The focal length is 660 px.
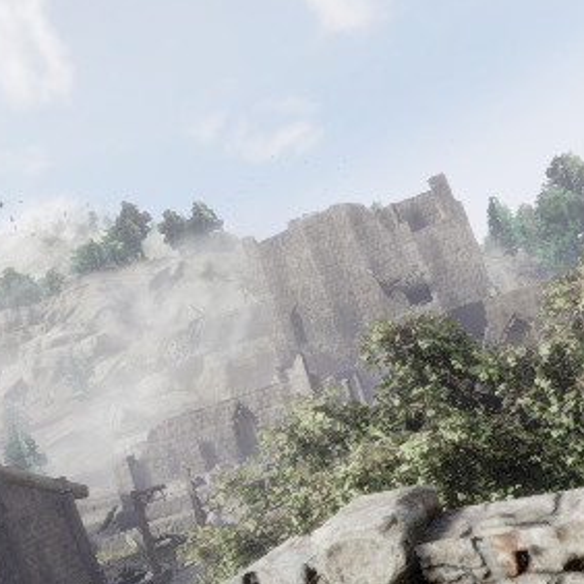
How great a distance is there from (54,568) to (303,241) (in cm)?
4673

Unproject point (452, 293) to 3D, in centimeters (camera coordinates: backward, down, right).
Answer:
(-6200, 32, 1434)

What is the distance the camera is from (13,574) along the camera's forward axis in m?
19.5

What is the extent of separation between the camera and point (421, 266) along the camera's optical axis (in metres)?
55.0

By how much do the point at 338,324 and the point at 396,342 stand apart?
52919 millimetres

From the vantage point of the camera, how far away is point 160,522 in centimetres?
3927

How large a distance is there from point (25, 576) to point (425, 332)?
53.3 feet

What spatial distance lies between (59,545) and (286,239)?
46.6 m

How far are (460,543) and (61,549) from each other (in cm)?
2081

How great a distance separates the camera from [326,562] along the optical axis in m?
4.13

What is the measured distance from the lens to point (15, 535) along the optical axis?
1995 cm

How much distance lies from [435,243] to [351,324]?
10731mm

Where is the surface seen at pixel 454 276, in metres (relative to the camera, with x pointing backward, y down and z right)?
(-62.05, -1.19, 14.52)

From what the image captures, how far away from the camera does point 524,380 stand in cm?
1015

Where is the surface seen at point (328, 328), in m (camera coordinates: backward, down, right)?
(-63.52, 3.66, 3.18)

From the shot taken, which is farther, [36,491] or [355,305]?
[355,305]

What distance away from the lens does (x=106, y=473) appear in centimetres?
6991

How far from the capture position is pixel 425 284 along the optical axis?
2305 inches

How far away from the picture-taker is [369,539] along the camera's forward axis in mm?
3991
